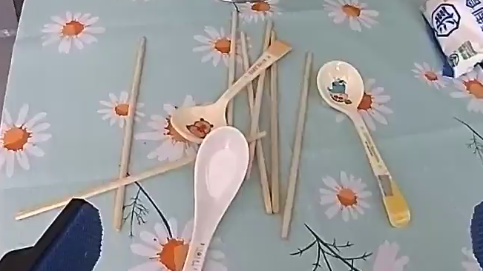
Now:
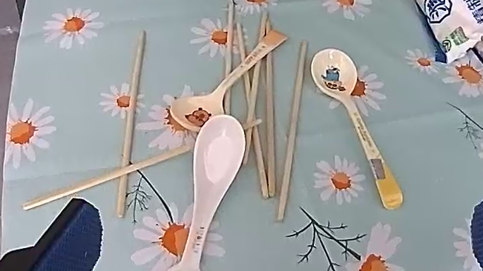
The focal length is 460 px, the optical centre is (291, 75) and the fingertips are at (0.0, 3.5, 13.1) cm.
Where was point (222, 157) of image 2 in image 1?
[224, 170]
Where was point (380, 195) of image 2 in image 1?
[388, 213]
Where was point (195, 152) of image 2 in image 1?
[196, 165]
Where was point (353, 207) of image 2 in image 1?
[359, 225]
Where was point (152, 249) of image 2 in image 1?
[150, 265]
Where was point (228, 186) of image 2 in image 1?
[231, 201]
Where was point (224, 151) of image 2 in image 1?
[227, 164]
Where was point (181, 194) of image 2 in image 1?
[181, 208]
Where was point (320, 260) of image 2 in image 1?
out of view
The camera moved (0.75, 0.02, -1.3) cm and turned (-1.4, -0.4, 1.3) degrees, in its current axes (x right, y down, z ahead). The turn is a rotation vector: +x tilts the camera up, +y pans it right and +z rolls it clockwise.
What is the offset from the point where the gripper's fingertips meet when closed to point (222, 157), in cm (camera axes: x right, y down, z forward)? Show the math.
Same point in image 1: (224, 170)
Lens distortion: small
Without the rotation = (224, 170) rotated by (1.4, 0.4, -1.3) degrees = (230, 160)
Disparity in x = 230 - 222 = 8 px, too small to triangulate
Estimated depth ≈ 32.4 cm
Right of the camera ≈ -5.0 cm
Down from the camera ≈ 5.9 cm
From the fingertips = (right, down, depth) - fingertips = (-5.0, 5.9, 32.4) - (0.0, 3.5, 13.1) = (-5.0, 2.4, 19.3) cm
Between the fingers? no
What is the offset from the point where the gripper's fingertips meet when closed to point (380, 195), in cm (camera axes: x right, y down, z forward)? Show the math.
Same point in image 1: (388, 213)
Lens distortion: small
Without the rotation = (388, 213) rotated by (1.4, 0.4, -1.3) degrees = (394, 199)
Disparity in x = 394 - 380 = 14 px
Pixels from centre = 394 - 291 = 103 px
Depth = (focal length * move right - pixels from centre * move ahead) / disparity = (460 * 0.75 - 103 * (-1.3)) / 14 = (345 - (-133.9)) / 14 = 478.9 / 14 = 34.2 cm
Right of the camera ≈ 6.9 cm
Down from the camera ≈ 9.4 cm
From the fingertips = (right, down, depth) - fingertips = (6.9, 9.4, 34.2) - (0.0, 3.5, 13.1) = (6.9, 5.9, 21.1) cm
Between the fingers? no
